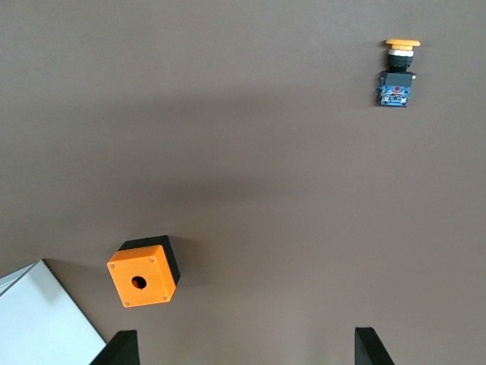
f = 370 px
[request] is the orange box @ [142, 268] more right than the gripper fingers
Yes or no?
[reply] no
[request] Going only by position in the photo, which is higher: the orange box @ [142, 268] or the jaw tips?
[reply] the orange box @ [142, 268]
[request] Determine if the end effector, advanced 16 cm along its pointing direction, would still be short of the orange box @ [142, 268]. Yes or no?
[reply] yes
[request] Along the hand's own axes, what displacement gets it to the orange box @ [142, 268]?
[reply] left by 16.3 cm; down by 7.3 cm; forward by 34.0 cm
